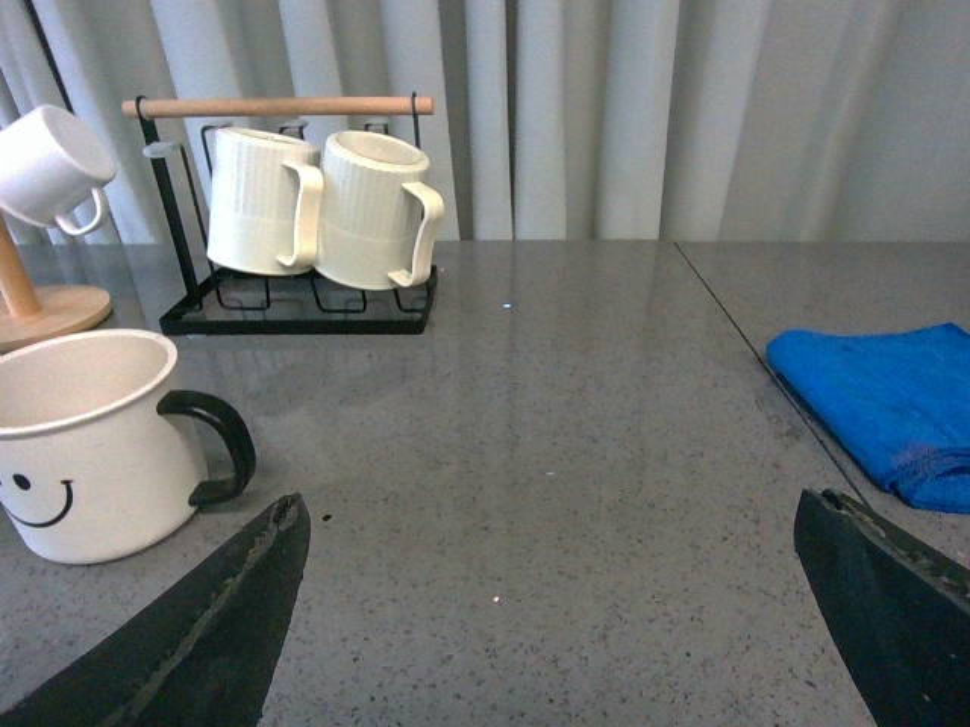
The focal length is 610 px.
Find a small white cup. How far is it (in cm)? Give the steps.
Location: (267, 182)
Endpoints: (260, 274), (270, 134)
Apparent span = √((270 - 260)² + (274 - 134)²) = 140 px
True span ≈ 10.2 cm
Depth = focal length · true span / apparent span = 610 · 10.2 / 140 = 44.4 cm
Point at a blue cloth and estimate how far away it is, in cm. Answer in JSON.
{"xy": [890, 394], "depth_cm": 38.0}
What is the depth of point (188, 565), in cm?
29.3
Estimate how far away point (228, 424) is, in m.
0.286
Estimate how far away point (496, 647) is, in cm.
25.3
